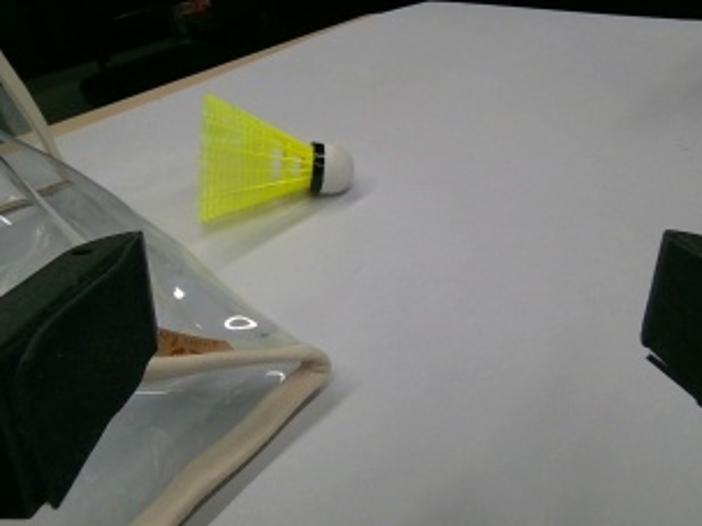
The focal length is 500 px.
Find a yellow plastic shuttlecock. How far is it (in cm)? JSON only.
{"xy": [262, 165], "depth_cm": 24.6}
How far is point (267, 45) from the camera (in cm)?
136.2
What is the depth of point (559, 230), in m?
0.233
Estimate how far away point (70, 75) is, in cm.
142.9
